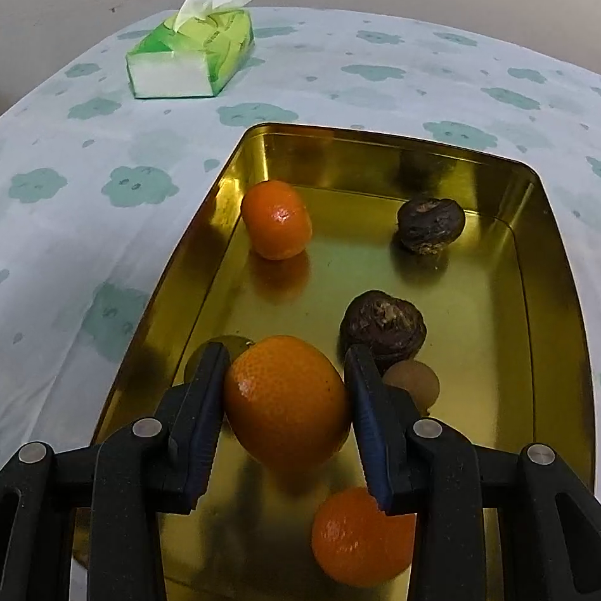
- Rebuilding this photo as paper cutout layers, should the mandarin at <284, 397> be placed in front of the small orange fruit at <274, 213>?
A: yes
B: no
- A
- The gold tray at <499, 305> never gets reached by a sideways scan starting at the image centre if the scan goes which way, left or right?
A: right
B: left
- B
